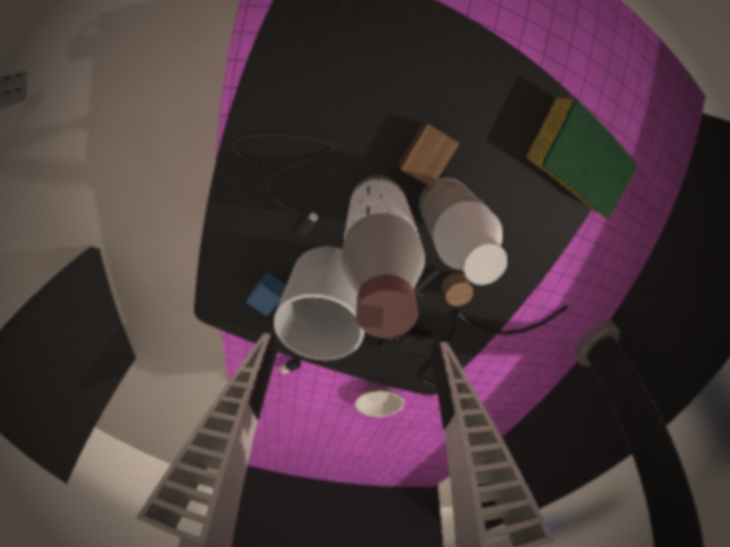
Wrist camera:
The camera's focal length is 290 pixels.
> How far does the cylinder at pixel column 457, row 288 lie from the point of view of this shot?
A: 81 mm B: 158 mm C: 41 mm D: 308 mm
D
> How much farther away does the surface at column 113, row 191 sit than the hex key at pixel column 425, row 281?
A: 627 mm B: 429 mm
A
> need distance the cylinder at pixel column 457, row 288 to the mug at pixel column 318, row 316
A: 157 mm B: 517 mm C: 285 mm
A
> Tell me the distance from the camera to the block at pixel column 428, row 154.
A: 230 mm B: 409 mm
A
